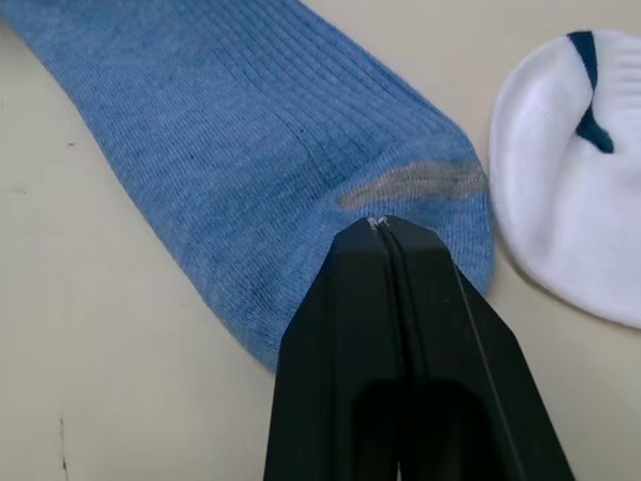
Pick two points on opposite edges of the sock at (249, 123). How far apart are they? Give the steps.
Actual size: about 8.0 cm
Edge pixels: (136, 205), (358, 45)
Apparent size = sqrt((358 - 136)^2 + (205 - 45)^2) = 274 px
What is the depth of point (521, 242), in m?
0.120
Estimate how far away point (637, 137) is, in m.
0.141
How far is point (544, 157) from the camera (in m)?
0.131
